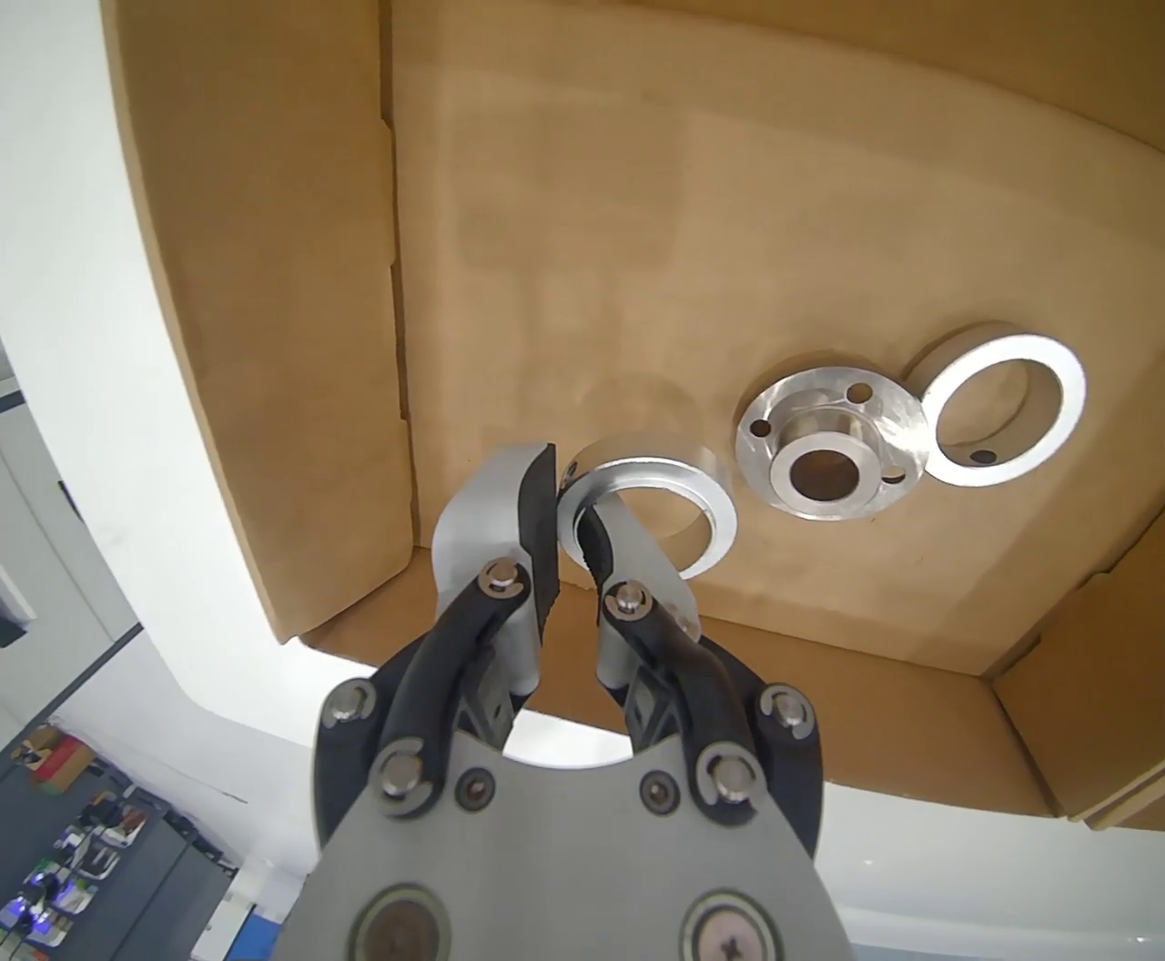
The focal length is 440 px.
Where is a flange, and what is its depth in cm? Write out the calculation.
Location: (831, 441)
Edge pixels: (833, 367), (833, 520)
Span in the image = 520 - 367 = 153 px
Real span ≈ 4.6 cm
Depth = focal length * real span / span in the image = 440 * 4.6 / 153 = 13.2 cm
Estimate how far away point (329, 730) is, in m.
0.07
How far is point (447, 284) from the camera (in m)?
0.15
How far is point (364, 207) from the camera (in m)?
0.13
